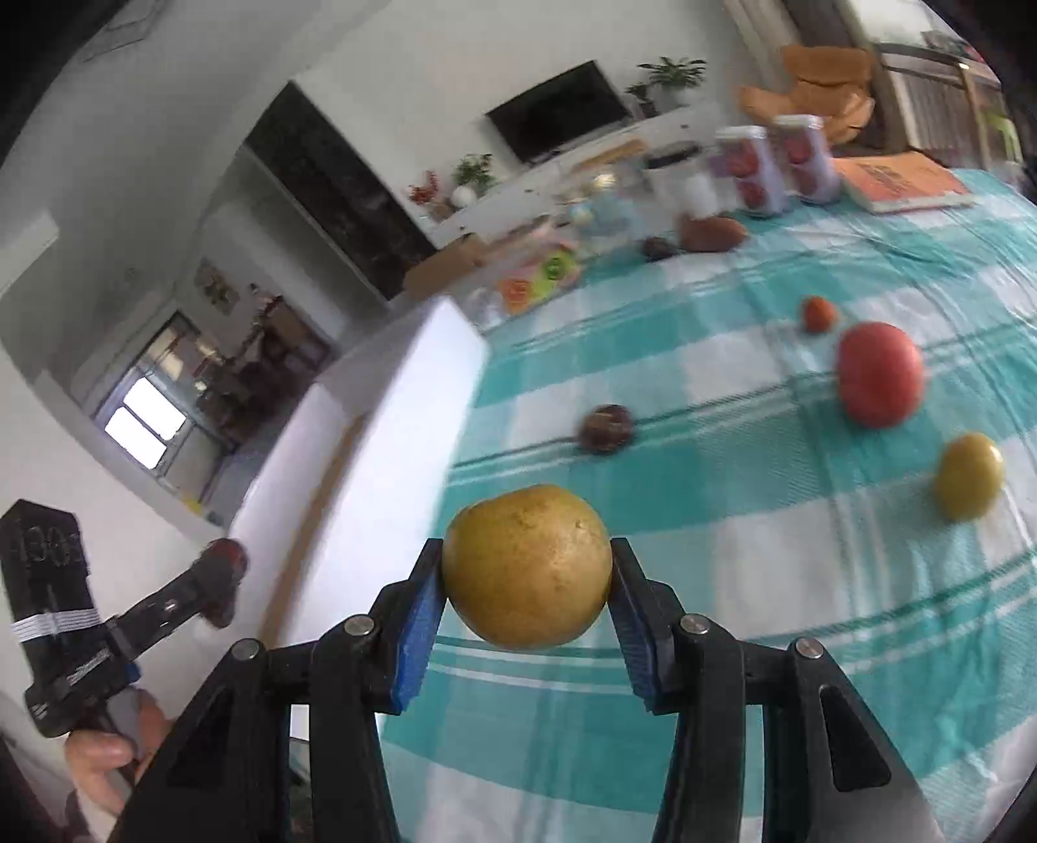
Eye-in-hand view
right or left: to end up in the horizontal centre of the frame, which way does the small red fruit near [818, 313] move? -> left
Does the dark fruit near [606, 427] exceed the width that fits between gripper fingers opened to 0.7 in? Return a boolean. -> True
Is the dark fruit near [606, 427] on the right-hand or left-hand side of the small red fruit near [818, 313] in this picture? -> left
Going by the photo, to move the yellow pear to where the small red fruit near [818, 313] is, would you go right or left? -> right
